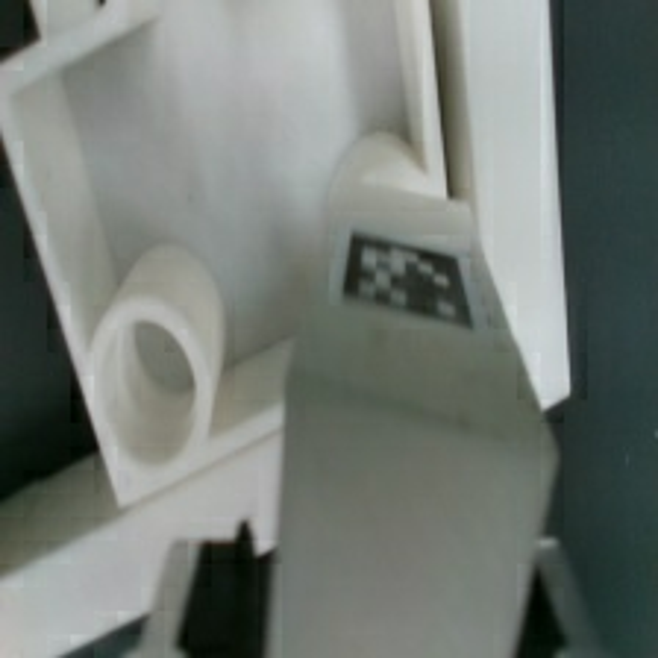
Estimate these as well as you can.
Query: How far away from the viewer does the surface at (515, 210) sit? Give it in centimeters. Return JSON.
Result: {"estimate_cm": 12.4}
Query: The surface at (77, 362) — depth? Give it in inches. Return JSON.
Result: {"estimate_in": 5.0}
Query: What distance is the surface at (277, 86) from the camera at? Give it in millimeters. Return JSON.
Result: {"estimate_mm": 140}
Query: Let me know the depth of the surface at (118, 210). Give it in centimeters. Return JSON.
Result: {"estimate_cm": 14.5}
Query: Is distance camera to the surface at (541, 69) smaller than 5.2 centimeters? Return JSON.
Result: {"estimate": false}
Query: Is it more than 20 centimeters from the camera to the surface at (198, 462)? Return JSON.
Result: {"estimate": false}
